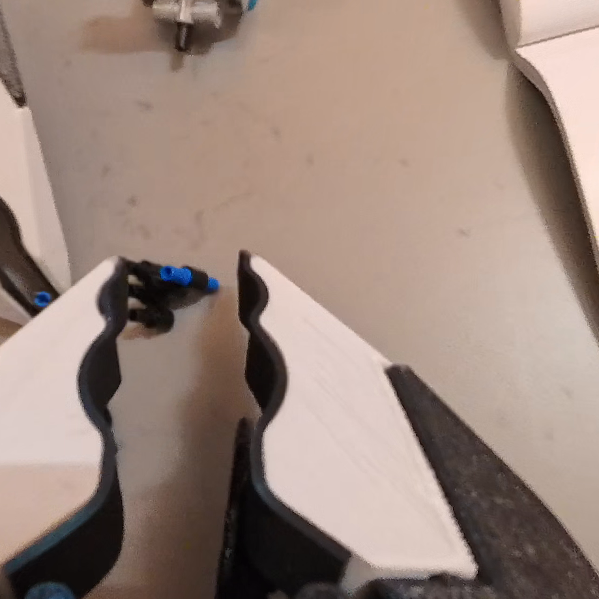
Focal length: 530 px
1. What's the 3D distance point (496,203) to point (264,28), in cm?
That's roughly 10.2 cm.
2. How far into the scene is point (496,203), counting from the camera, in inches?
6.9 in or so.
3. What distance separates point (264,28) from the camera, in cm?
It's about 19.5 cm away.
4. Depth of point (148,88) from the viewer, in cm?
The depth is 19.3 cm.
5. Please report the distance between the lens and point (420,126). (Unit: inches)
Depth: 7.2 in.
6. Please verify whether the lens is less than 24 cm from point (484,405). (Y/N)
Y
